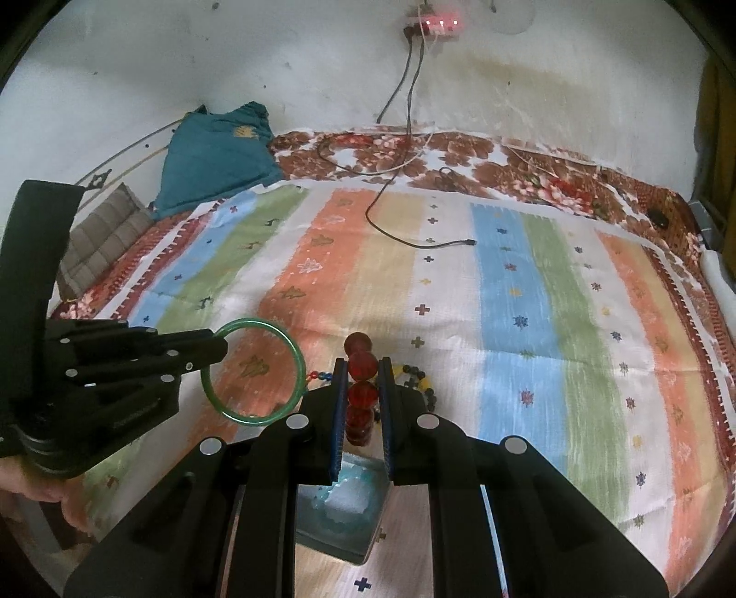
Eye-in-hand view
I need to know which of the spot at pixel (305, 151) and the spot at pixel (372, 537) is farther from the camera.
I think the spot at pixel (305, 151).
I need the actual distance from the spot at pixel (587, 452) to the spot at pixel (481, 286), not the on-screen one. (Unit: inches)
Around 11.1 inches, point to point.
how far between the spot at pixel (372, 537) and the spot at pixel (305, 151)
(Unit: inches)
approx 37.2 inches
Report the depth value at the spot at pixel (535, 370). (Unit: inches)
Approximately 11.6 inches.
Say the depth of the spot at pixel (481, 286). (Unit: inches)
Roughly 15.8 inches.
